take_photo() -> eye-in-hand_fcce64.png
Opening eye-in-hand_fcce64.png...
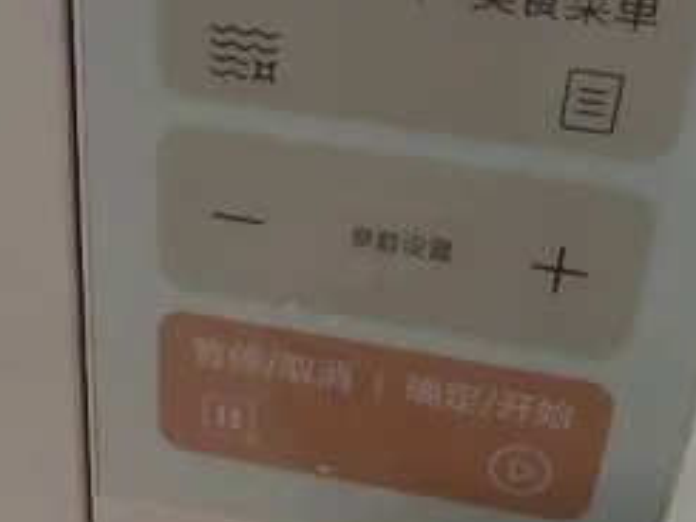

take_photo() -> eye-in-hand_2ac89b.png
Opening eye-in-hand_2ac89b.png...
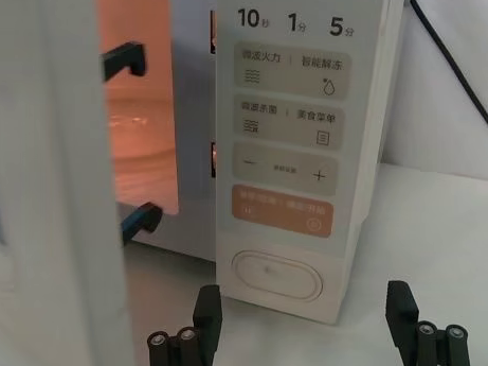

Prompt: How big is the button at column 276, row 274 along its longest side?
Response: 56 mm.

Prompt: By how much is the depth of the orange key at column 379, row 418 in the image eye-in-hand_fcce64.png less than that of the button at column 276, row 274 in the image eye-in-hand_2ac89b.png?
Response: 106 mm.

